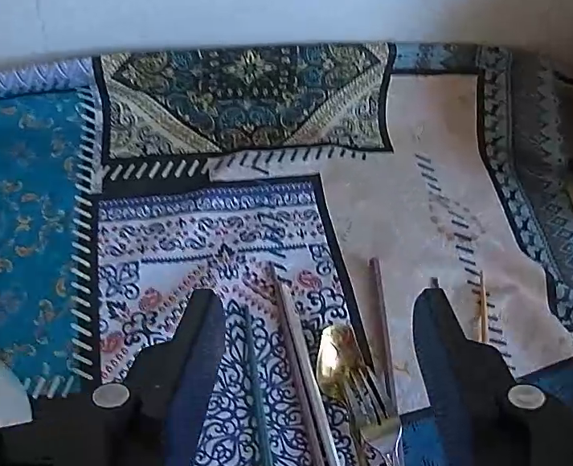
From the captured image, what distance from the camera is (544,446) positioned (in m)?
0.07

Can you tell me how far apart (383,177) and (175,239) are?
0.571 ft

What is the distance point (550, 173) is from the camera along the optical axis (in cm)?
42.2

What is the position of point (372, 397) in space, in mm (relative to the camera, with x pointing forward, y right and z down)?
(301, 53, 106)

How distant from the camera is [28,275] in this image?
1.010 feet

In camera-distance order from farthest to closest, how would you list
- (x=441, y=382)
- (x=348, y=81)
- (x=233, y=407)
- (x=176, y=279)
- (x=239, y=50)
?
(x=348, y=81) → (x=239, y=50) → (x=176, y=279) → (x=233, y=407) → (x=441, y=382)

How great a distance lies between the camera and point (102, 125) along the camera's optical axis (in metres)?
0.38

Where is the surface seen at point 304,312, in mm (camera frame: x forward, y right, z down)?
(325, 11, 53)

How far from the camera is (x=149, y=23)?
0.34m

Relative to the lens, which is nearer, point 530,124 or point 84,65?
point 84,65

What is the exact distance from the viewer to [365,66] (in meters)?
0.39

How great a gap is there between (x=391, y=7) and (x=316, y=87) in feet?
0.30

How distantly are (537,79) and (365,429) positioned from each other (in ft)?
1.14

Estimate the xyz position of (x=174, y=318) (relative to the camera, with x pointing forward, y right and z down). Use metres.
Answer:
(0.307, -0.071, 0.055)

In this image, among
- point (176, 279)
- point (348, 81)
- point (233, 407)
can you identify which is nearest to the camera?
point (233, 407)

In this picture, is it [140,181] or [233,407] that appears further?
[140,181]

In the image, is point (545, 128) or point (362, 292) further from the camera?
point (545, 128)

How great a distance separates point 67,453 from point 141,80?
1.121ft

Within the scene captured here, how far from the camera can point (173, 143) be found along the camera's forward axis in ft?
1.26

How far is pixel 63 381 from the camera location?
276 millimetres

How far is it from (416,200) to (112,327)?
0.25 meters

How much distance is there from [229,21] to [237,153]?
0.339 ft

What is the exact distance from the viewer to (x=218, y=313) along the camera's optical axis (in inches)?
4.63
